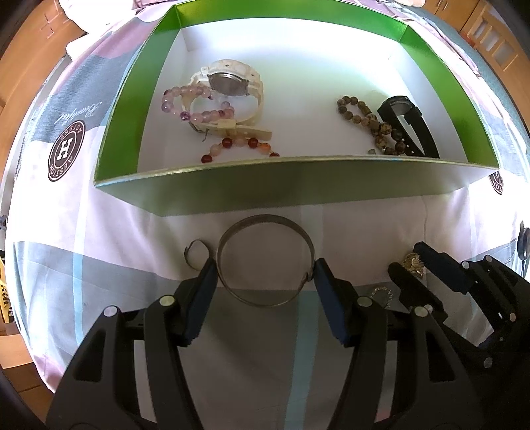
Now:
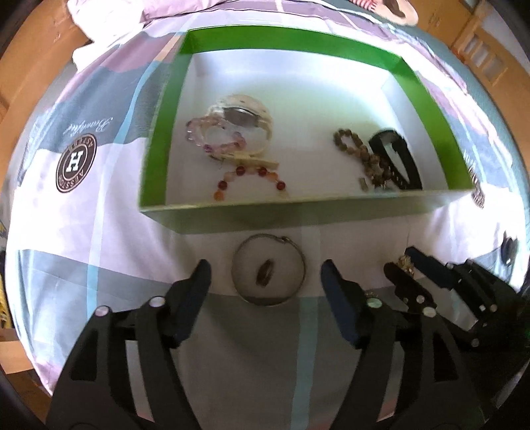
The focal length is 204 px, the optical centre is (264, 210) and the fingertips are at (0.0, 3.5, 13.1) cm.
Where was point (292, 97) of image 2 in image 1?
[289, 66]
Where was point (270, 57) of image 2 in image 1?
[264, 27]
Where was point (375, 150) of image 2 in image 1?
[385, 120]
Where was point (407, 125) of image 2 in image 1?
[421, 99]
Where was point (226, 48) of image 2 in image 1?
[215, 20]
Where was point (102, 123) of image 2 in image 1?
[91, 108]
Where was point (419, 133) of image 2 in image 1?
[435, 106]
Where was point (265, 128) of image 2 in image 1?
[256, 95]
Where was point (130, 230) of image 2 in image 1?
[111, 214]
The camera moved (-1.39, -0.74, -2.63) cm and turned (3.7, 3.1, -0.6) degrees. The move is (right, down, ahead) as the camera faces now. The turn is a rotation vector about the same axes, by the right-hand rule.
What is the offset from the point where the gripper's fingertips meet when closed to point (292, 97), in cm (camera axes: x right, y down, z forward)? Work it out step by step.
Match in image 1: (289, 66)
Lens distortion: too large to triangulate
Depth: about 20.7 cm
Right of the camera: about 3.1 cm
Down from the camera: about -13.0 cm
From the fingertips = (right, down, depth) - fingertips = (3.1, -13.0, 20.7) - (0.0, 3.5, 13.1) = (3.1, -16.5, 7.6) cm
Would closing now pinch that exact spot? no
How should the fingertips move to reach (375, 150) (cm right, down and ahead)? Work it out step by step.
Match in image 1: (385, 120)
Lens distortion: too large to triangulate
Depth: about 18.5 cm
Right of the camera: about 11.6 cm
Down from the camera: about -6.3 cm
From the fingertips = (right, down, depth) - fingertips = (11.6, -6.3, 18.5) - (0.0, 3.5, 13.1) = (11.6, -9.8, 5.4) cm
Would closing now pinch that exact spot? no
